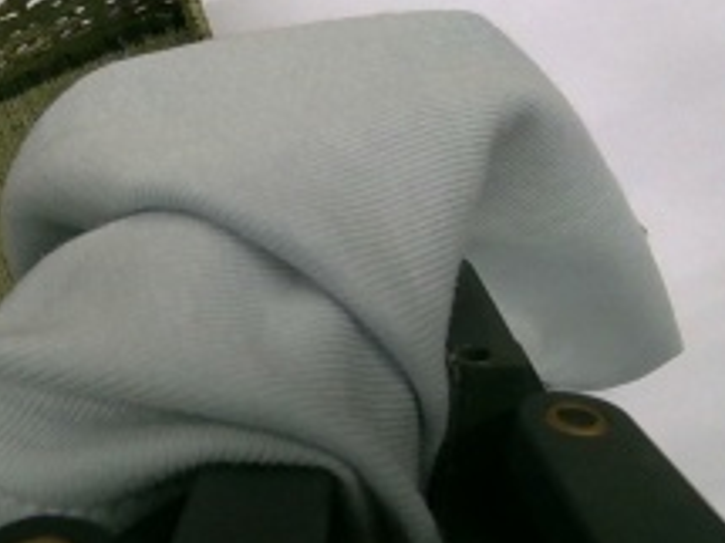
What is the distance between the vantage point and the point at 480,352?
89mm

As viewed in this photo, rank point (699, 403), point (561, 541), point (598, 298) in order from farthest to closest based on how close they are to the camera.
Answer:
1. point (699, 403)
2. point (598, 298)
3. point (561, 541)

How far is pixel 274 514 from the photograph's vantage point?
2.49 inches

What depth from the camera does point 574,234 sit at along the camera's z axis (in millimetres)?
118

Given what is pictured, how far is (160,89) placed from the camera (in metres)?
0.08

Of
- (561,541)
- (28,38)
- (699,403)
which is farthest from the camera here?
(699,403)

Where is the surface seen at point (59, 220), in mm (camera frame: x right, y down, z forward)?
(-36, -6, 83)

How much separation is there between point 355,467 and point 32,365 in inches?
1.29

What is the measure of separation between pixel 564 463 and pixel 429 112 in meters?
0.04

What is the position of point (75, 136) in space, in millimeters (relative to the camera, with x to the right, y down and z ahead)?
(-32, -15, 80)

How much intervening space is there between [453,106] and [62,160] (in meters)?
0.04

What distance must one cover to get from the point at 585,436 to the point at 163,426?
41 mm

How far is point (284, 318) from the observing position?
0.236 feet

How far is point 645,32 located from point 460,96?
1.431 ft

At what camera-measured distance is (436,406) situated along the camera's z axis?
0.259 feet

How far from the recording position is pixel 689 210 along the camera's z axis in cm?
45.4

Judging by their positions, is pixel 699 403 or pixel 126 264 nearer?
pixel 126 264

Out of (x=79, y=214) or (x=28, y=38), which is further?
(x=28, y=38)

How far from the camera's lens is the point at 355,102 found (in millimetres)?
80

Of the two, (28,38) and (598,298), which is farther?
(28,38)

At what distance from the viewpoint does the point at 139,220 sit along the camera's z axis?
73 millimetres

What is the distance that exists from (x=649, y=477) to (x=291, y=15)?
422 mm

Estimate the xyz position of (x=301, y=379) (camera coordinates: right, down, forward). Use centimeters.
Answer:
(-0.6, 1.0, 7.0)
